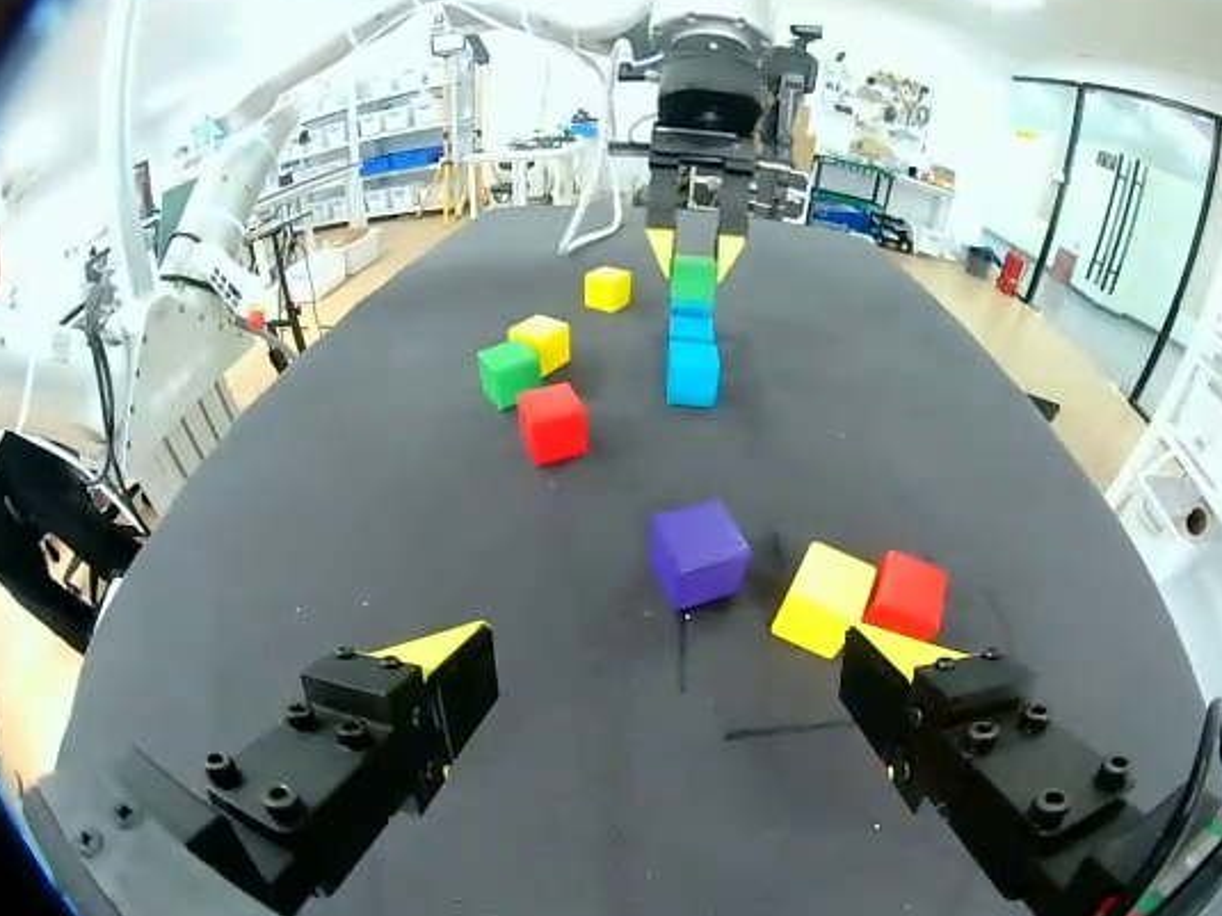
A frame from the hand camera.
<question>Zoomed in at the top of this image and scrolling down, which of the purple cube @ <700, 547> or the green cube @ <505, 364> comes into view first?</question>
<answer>the green cube</answer>
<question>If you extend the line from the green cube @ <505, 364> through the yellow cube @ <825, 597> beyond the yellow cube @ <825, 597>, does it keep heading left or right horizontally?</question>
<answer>right</answer>
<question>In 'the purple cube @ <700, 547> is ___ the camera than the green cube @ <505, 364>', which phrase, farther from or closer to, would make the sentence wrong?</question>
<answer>farther from</answer>
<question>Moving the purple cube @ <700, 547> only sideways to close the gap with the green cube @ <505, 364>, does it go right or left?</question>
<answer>left</answer>
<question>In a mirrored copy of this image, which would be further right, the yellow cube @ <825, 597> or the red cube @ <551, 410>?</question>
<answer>the red cube</answer>
